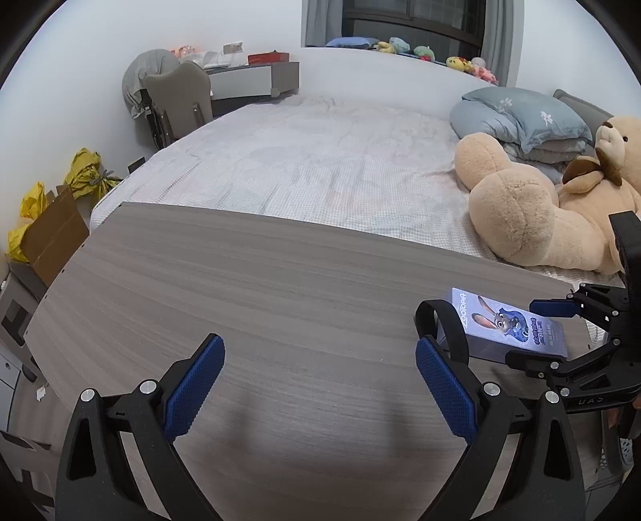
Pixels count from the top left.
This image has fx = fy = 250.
What's the additional depth of the surface at x=327, y=96 compared with the desk at x=280, y=289 (m)? 1.148 m
how far is it the surface at x=443, y=250 to the surface at x=316, y=103
(Unit: m) 1.294 m
What depth does the camera see the surface at x=316, y=103 at (m)? 1.167 m
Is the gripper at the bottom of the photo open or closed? it is open
Using depth, how far is the desk at x=280, y=289 from the surface at x=530, y=261 (m)? 0.447 m
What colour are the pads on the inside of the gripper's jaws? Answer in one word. blue
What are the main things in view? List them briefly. table, bed, teddy bear, pillows, small box, chair, cardboard box, gripper
